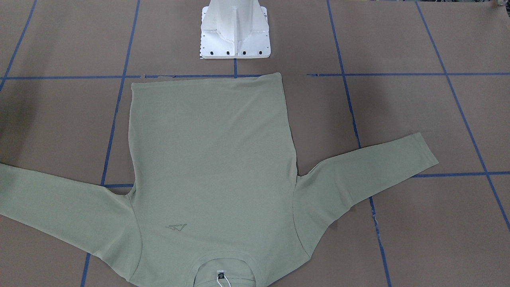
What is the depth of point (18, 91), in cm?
92.5
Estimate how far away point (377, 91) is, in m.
1.002
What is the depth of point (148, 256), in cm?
72.9
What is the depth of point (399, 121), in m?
0.952
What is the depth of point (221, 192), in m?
0.813
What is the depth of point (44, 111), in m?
0.905
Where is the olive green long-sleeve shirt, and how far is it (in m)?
(218, 190), 0.814 m
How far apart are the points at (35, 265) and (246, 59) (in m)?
0.888
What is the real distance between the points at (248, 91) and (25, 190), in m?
0.728
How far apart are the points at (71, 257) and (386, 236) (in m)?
0.859
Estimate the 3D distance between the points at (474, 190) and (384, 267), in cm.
39.5
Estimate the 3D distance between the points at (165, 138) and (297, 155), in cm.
42.7
